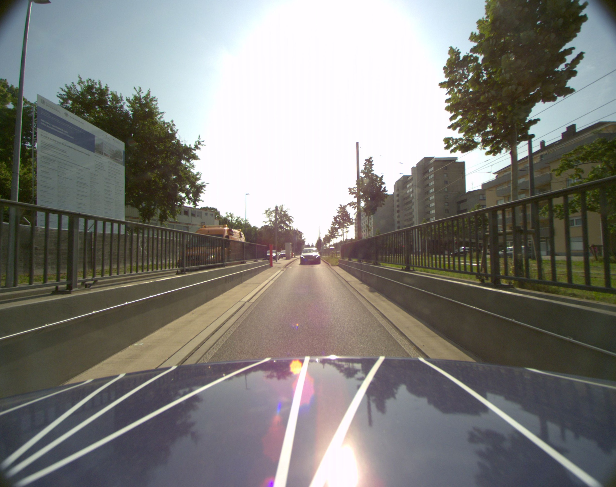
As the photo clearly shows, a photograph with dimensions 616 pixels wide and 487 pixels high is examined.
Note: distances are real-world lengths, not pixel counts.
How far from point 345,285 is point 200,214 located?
36.6 m

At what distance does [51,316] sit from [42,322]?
0.35 ft

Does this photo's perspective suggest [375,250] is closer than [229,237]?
Yes

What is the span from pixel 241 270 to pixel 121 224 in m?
12.5

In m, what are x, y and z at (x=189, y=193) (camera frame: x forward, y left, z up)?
(26.55, 14.13, 5.95)

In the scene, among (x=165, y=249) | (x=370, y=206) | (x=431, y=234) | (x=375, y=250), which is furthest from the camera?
(x=370, y=206)

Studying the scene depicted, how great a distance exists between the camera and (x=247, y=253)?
10802mm

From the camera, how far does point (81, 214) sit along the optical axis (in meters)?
13.0

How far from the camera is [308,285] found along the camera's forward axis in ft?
30.3

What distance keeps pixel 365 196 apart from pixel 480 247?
422 inches

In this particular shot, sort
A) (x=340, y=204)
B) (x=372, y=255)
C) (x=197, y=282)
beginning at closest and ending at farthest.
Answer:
(x=197, y=282) → (x=372, y=255) → (x=340, y=204)

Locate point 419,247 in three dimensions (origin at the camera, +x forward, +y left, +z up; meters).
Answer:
(4.60, -2.34, -0.08)

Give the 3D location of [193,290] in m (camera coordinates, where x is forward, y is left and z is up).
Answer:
(5.32, 2.75, -1.12)

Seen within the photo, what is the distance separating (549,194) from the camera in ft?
109

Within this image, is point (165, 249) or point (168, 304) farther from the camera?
point (165, 249)

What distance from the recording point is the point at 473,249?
10.2 feet

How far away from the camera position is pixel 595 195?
1340 cm

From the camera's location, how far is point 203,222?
126 feet

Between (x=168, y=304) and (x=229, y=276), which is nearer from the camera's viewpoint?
(x=168, y=304)

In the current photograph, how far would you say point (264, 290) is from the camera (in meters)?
8.72

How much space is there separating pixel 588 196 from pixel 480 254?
18.1 meters

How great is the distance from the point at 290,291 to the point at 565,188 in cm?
4031

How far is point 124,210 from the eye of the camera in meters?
15.9
